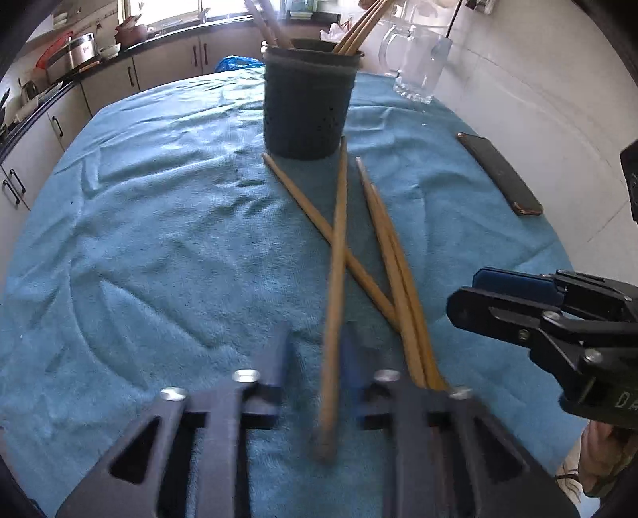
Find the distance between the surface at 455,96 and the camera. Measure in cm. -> Approximately 44.9 centimeters.
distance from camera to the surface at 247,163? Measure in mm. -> That's 193 millimeters.
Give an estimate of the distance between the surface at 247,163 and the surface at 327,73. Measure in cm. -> I'd say 10.1 centimeters.
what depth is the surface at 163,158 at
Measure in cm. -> It's about 19.0 centimeters away.
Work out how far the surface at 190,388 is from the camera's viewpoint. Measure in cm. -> About 10.5 centimeters.
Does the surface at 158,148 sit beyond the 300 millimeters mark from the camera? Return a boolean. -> False
